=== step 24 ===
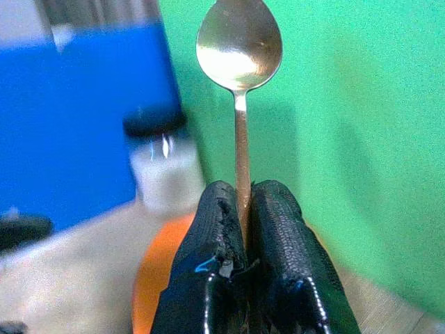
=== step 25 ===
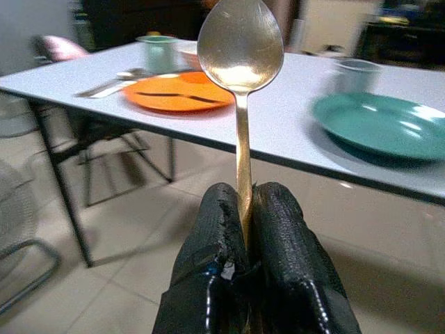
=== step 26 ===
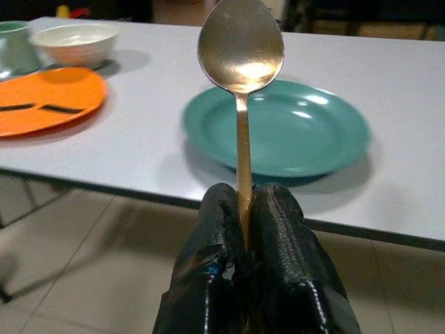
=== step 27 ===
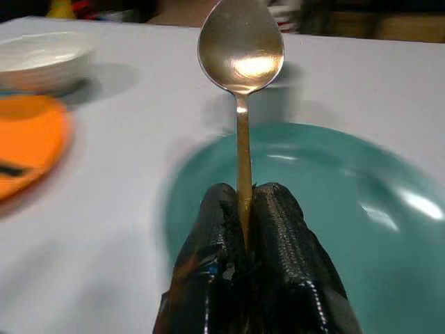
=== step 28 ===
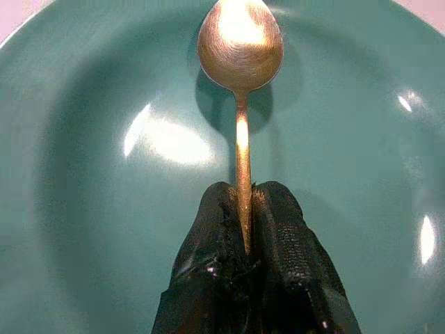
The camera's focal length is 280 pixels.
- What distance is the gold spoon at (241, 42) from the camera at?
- 113 mm, roughly.
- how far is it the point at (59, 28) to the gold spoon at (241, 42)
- Straight line: 70 mm.
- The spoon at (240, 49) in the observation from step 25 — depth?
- About 136 mm from the camera.
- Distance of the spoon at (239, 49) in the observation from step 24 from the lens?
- About 128 mm from the camera.
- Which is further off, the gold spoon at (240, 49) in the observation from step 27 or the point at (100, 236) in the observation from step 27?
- The point at (100, 236) in the observation from step 27 is further away.
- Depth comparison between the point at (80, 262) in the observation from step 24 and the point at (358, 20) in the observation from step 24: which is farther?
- Looks like the point at (80, 262) in the observation from step 24.
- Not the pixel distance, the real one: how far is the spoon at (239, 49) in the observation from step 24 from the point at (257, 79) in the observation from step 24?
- Close to 16 mm.
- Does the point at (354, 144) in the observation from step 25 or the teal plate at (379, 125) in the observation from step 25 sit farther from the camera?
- The teal plate at (379, 125) in the observation from step 25 lies farther out.
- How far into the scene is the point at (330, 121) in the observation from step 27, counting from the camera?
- That's 355 mm.
